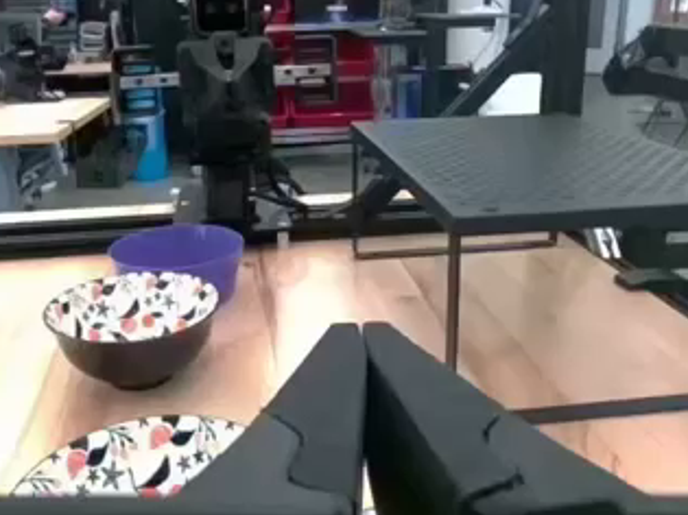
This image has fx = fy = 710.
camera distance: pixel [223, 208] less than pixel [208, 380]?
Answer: no
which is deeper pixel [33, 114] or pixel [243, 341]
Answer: pixel [33, 114]
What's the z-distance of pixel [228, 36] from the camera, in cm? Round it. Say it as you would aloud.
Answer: fifty-seven centimetres
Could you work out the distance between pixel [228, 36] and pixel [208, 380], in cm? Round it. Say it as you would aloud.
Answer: twenty-eight centimetres
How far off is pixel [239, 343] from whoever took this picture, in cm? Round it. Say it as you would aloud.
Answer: fifty-four centimetres
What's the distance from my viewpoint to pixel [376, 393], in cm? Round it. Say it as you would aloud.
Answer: nine centimetres
